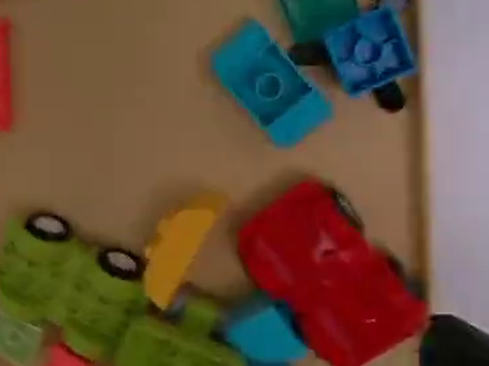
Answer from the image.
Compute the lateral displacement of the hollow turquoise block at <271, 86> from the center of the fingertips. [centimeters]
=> Looks like 5.0 cm right.
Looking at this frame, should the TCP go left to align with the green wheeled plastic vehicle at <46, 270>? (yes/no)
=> yes
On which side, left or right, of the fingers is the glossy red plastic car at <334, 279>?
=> Should be right.
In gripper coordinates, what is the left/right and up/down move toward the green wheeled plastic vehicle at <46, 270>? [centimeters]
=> It's 7.2 cm left and 12.3 cm down in the gripper's frame.
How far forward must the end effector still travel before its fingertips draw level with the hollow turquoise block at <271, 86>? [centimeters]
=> About 17.6 cm.
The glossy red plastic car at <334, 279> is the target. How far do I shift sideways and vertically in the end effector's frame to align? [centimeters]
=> Aligning the claw with the glossy red plastic car at <334, 279> in the end effector's frame takes 8.3 cm right and 9.9 cm down.
